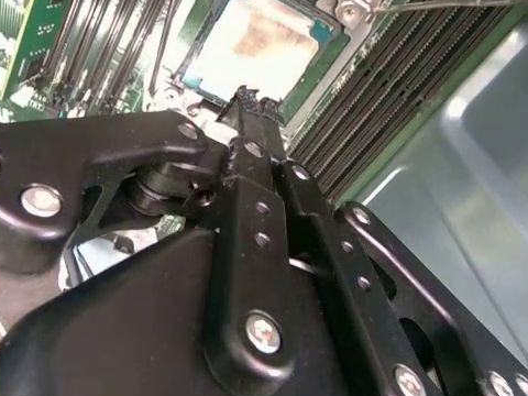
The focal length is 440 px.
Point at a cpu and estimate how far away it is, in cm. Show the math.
Location: (254, 46)
Edges: (225, 101), (286, 5)
Apparent span = √((286 − 225)² + (101 − 5)²) = 114 px
True span ≈ 4.8 cm
Depth = focal length × true span / apparent span = 440 × 4.8 / 114 = 18.5 cm
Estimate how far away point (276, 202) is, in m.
0.098
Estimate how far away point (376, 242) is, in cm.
11.0
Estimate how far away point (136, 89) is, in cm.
20.2
